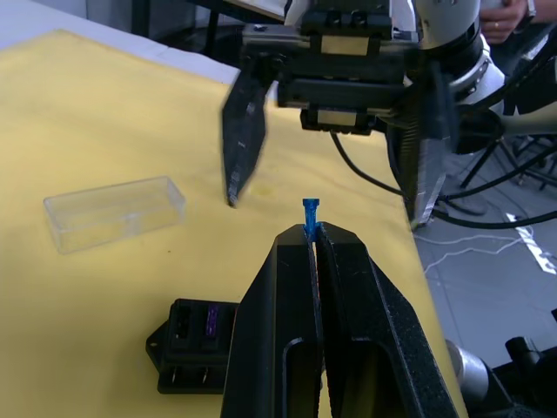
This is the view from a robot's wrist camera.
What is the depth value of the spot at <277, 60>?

0.145 m

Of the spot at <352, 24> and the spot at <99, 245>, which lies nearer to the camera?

the spot at <352, 24>

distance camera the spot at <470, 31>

0.228 m

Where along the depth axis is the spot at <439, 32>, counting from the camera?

0.226 m

